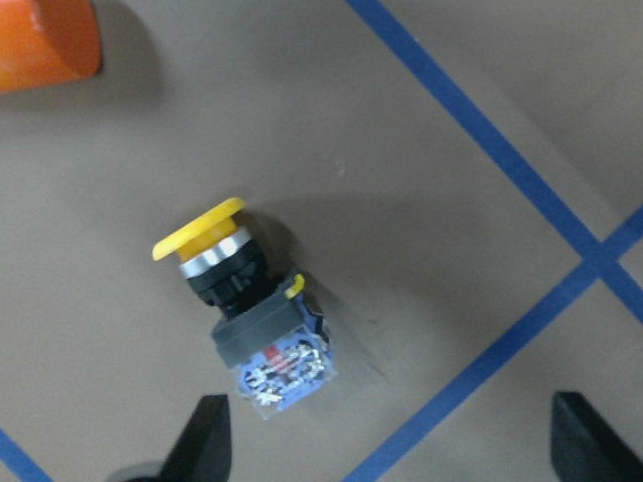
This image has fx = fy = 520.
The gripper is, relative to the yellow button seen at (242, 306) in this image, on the right.
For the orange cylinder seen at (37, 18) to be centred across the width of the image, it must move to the right.
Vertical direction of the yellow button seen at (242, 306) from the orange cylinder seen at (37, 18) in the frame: down
